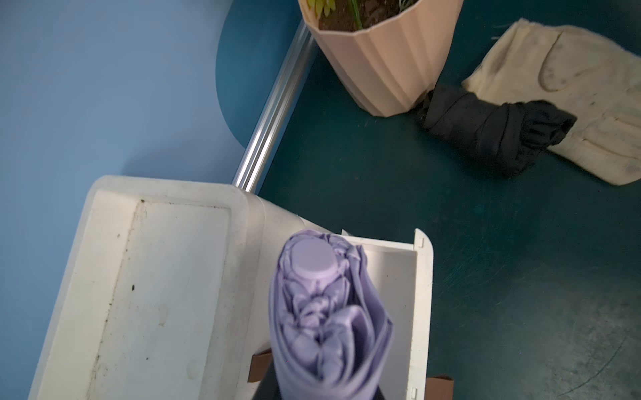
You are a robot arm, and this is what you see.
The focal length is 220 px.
Query: If I'm looking through this camera, how far away is the cream cloth at column 572, row 87? Roughly is fine.
Result: 29 cm
Query: If I'm looking through this camera, how far away is the flower pot at column 381, row 69? Roughly is fine.
Result: 27 cm
Query: If I'm looking through this camera, how far away is the black umbrella at column 485, row 131? Roughly is fine.
Result: 29 cm
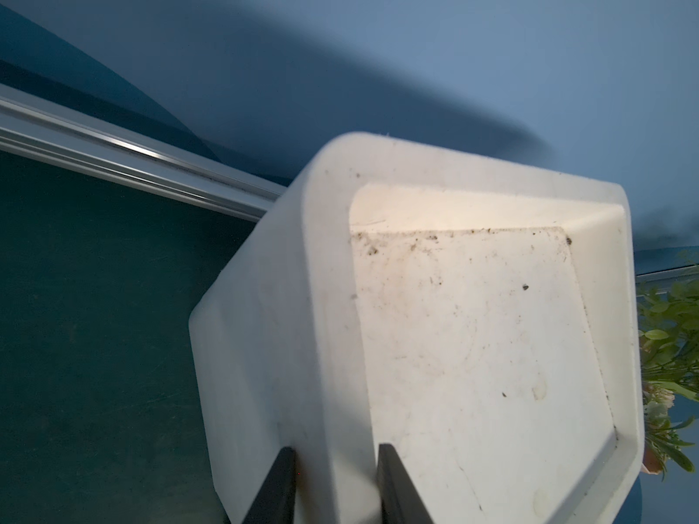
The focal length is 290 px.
Query: If I'm looking through this camera, how far away is the white cabinet at column 467, row 339? Roughly is fine.
Result: 15 cm
Query: If I'm looking through this camera, how far away is point column 585, row 22? Roughly is fine.
Result: 19 cm
Query: If I'm looking through this camera, how far away is point column 556, row 272? Roughly is fine.
Result: 22 cm
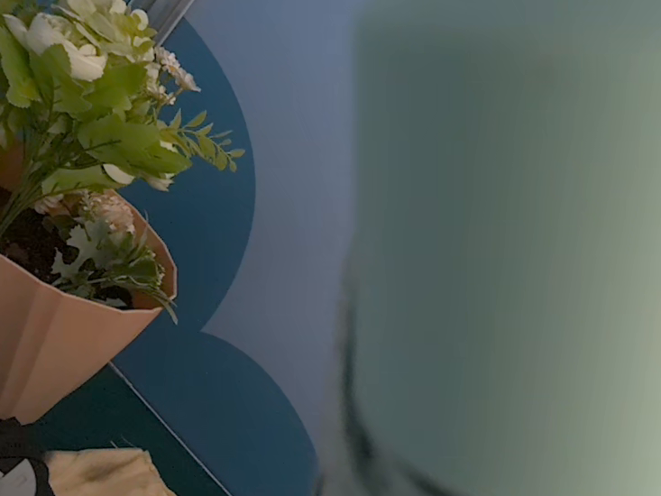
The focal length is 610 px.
Query: If I'm looking through this camera, how far away is the flower pot at column 6, row 300? Roughly is fine.
Result: 50 cm
Query: If I'm looking through this camera, how far away is point column 117, row 287? Roughly is fine.
Result: 58 cm
Query: If I'm looking through this camera, how far away is point column 247, row 495? Roughly is fine.
Result: 76 cm
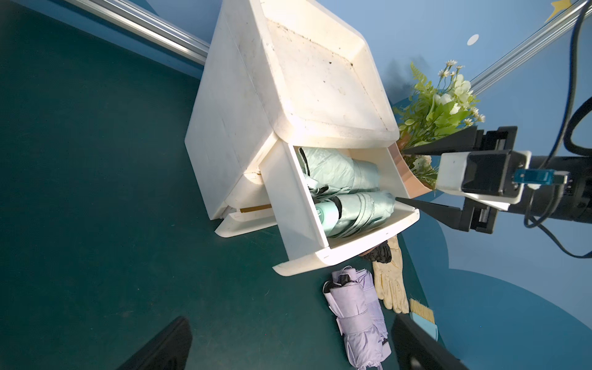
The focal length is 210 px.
Query: If I'm looking through this camera, how far away is point column 265, row 307? Roughly is fine.
Result: 36 cm
Query: If I'm looking through this camera, how far away is point column 206, row 144? Roughly is fine.
Result: 32 cm
Query: If I'm looking through this camera, how far away is point column 175, row 124? Roughly is fine.
Result: 40 cm
